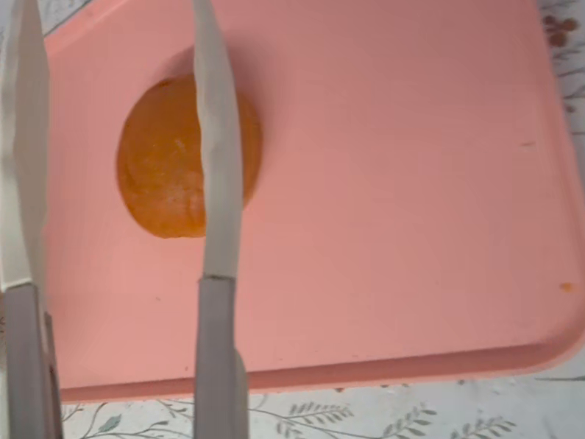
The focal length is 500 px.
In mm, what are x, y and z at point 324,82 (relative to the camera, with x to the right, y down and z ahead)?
(13, -69, 300)

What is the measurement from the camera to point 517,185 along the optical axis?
0.270 meters

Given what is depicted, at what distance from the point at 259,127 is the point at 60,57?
0.185 m

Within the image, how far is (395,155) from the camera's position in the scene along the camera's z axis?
0.287m

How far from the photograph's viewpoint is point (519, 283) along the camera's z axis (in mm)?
268

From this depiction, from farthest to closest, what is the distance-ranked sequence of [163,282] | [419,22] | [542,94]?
[163,282] → [419,22] → [542,94]

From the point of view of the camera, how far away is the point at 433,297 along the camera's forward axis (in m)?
0.279

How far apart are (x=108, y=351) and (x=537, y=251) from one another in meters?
0.265

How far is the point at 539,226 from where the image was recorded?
0.875 ft

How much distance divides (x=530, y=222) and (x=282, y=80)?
14.0 centimetres

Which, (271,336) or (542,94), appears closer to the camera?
(542,94)

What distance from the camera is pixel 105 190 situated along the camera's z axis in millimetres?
352

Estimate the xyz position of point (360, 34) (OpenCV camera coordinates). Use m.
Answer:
(0.030, -0.089, 0.293)

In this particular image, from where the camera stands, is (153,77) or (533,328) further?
(153,77)

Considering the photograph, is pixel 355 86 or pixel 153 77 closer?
pixel 355 86

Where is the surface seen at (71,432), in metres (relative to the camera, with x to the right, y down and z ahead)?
(-0.179, 0.165, 0.364)

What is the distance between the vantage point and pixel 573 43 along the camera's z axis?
0.880 feet

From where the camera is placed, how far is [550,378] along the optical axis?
0.265m

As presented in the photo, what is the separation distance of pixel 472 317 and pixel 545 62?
0.108 m

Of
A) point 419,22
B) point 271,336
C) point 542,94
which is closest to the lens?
point 542,94

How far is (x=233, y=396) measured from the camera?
8.4 cm

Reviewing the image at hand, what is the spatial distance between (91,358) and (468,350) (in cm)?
25.1
